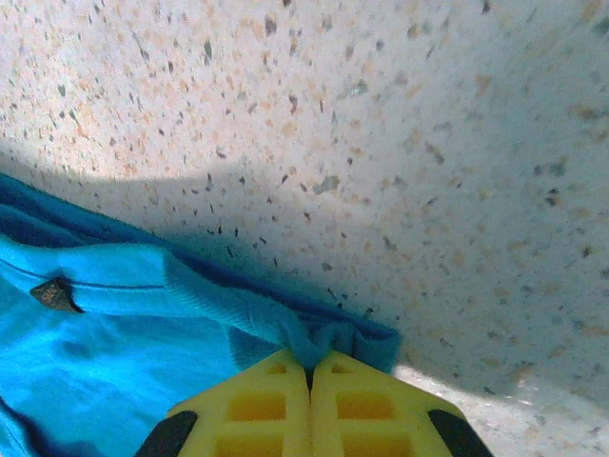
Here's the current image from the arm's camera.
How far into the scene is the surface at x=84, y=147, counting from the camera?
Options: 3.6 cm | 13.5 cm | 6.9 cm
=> 13.5 cm
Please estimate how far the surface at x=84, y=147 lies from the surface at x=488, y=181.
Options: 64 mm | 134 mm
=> 134 mm
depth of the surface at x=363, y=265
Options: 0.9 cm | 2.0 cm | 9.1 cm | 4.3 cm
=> 9.1 cm
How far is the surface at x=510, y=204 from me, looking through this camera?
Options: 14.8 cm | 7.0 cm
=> 7.0 cm
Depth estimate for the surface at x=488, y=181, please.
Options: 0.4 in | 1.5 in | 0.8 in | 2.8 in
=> 2.8 in
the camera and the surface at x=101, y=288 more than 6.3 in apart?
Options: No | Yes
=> No
